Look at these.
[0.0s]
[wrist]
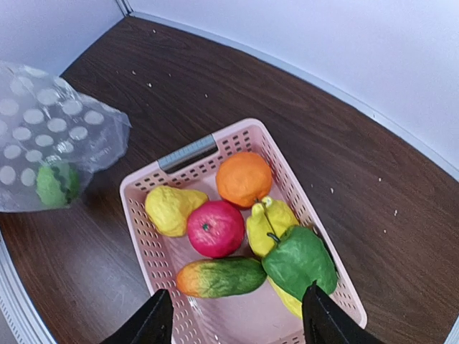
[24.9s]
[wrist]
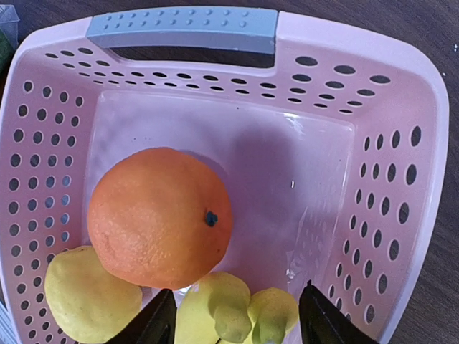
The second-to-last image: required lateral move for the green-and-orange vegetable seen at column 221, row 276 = Left.
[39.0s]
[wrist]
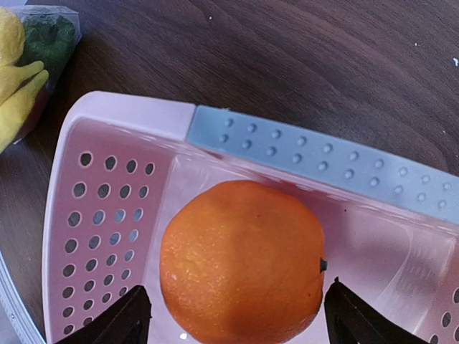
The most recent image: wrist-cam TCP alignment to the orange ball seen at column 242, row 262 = Right: 1 mm, up: 35 mm.
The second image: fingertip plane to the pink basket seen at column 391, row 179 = 19 mm.
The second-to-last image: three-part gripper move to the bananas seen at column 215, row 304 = Left: 10 mm, down: 9 mm, forward: 4 mm.
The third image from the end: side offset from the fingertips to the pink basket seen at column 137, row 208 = Left: 135 mm.
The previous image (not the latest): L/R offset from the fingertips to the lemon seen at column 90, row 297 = Left: 87 mm.
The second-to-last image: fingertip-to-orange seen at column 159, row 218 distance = 47 mm.
